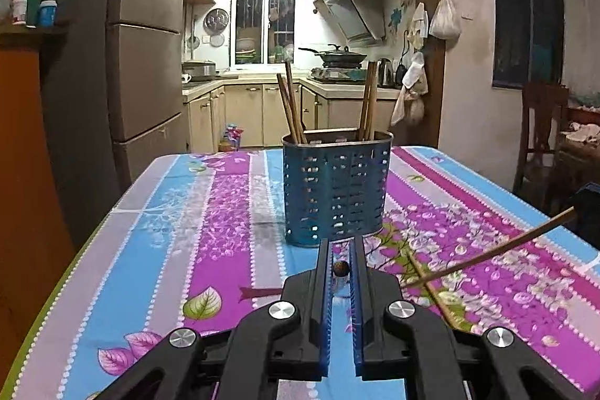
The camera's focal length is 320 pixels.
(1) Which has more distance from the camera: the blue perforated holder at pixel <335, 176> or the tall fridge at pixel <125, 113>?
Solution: the tall fridge
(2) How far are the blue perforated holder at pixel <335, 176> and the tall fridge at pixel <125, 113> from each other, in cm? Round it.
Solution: 75 cm
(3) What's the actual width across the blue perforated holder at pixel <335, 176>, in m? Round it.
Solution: 0.14 m
